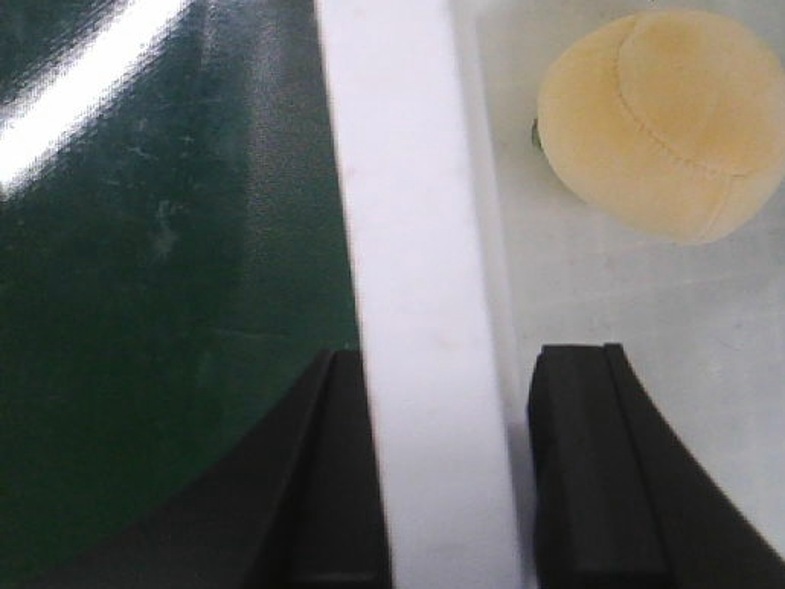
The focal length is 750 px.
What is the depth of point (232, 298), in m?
0.297
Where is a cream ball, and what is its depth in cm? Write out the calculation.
Pixel: (671, 121)
Edges: (559, 56), (782, 178)
Apparent size = sqrt((782 - 559)^2 + (178 - 56)^2) = 254 px
True size: about 8.4 cm
Distance = focal length * true size / apparent size = 750 * 8.4 / 254 = 24.8 cm
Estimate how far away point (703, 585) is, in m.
0.066
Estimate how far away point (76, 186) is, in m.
0.296
